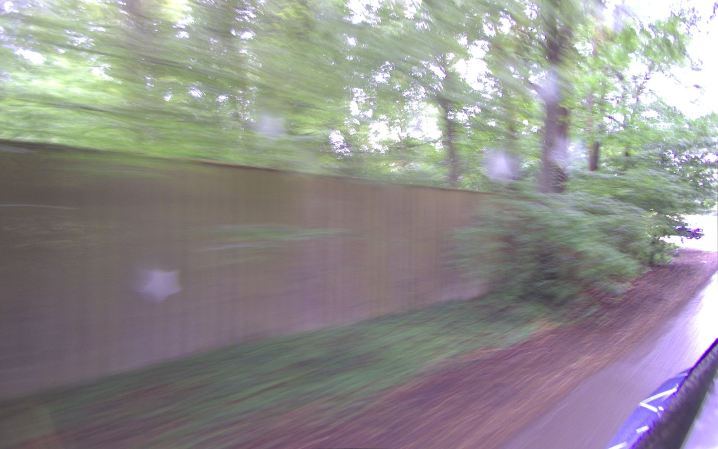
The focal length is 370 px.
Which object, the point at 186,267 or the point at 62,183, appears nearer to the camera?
the point at 62,183

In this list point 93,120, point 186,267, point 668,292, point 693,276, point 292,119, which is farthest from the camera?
point 693,276

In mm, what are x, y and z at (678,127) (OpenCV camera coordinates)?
(9799, -2717, 11230)

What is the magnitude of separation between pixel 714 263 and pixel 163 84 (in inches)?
687

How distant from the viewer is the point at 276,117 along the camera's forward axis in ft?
10.3

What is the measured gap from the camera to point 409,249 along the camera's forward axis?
5.85 meters

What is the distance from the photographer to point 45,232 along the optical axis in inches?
119

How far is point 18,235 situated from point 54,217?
0.26m

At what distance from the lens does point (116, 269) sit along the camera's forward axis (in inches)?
133

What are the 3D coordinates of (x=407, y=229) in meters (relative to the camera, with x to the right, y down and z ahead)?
(0.84, 0.14, 5.87)

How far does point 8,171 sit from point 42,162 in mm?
222

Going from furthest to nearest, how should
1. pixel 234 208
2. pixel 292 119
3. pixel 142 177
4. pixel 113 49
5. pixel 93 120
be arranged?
pixel 234 208, pixel 142 177, pixel 292 119, pixel 93 120, pixel 113 49

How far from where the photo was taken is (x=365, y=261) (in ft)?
17.3

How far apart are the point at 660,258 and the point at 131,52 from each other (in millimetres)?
16769

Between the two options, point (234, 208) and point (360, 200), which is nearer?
point (234, 208)

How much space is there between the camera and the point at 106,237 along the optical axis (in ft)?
10.7

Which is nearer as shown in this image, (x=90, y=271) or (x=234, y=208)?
(x=90, y=271)

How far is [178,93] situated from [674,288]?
10.7 meters

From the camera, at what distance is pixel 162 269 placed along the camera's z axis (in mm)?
3594

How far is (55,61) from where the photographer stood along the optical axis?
5.65 feet

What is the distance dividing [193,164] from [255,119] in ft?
4.04

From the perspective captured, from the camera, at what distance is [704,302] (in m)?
6.84

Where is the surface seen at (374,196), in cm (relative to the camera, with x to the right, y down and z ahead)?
(30, -32, 536)
